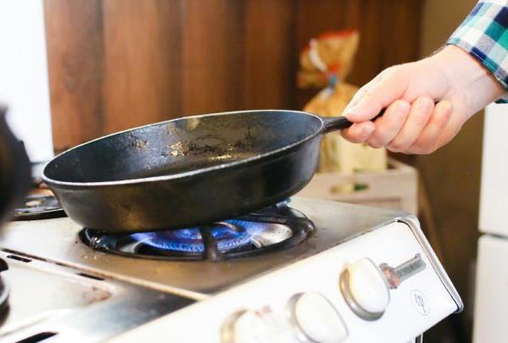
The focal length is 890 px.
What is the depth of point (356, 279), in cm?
74.6
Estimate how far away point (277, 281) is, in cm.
72.2
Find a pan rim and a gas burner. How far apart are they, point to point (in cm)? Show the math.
Pan rim: pixel (186, 173), depth: about 72.3 cm
Gas burner: pixel (212, 238), depth: about 77.6 cm
Difference across the image: about 6.0 cm
Depth difference = 77.6 - 72.3 = 5.3 cm
Total distance = sqrt(difference across the image^2 + depth difference^2) = sqrt(6.0^2 + 5.3^2) = 8.0 cm
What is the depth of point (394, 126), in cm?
91.6
